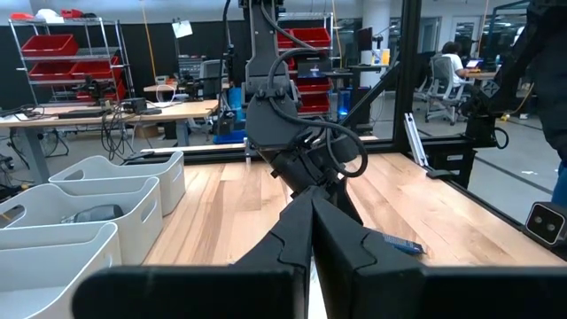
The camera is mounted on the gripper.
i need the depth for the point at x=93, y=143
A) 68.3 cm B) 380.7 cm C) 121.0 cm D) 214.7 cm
B
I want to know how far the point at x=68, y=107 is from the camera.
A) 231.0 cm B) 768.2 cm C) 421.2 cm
A
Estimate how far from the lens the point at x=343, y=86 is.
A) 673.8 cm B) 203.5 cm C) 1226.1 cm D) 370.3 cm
D
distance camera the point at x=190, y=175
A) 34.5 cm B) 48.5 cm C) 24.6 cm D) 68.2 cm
D
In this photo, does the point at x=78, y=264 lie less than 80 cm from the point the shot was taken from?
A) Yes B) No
A
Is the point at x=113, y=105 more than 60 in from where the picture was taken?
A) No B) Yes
B
